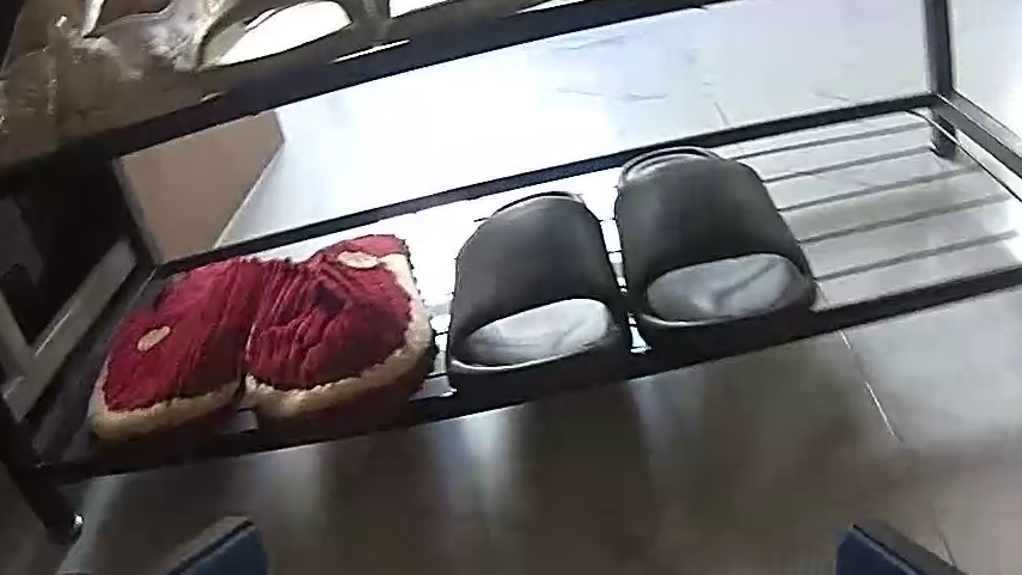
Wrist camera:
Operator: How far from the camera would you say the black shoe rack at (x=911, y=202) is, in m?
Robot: Maybe 0.698 m.
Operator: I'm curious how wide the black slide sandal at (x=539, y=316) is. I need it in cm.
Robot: Looks like 10.1 cm.
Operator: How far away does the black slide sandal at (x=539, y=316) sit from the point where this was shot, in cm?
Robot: I'd say 52.1 cm.
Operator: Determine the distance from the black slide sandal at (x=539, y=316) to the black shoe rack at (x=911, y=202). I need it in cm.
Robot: I get 36.6 cm.
